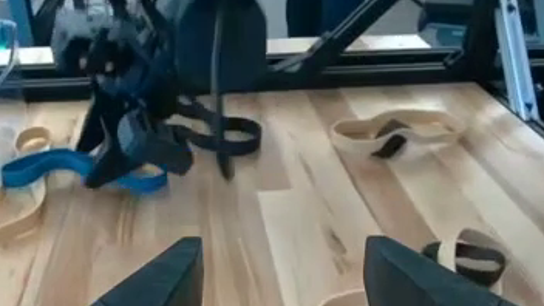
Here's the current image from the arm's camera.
- Estimate how far from the lens the spot at pixel (393, 57) is.
1. 26.7 inches
2. 41.0 inches
- 1
- How far off is the spot at pixel (16, 291) from the spot at pixel (482, 88)?
1. 22.3 inches
2. 167.5 inches
3. 43.7 inches
4. 85.5 inches
- 1
- Hey, which is nearer the camera, the spot at pixel (16, 291) or the spot at pixel (397, 186)?
1. the spot at pixel (16, 291)
2. the spot at pixel (397, 186)
- 1
- Tell me whether the spot at pixel (294, 146) is closer to the camera than the spot at pixel (482, 88).
1. No
2. Yes
- 2
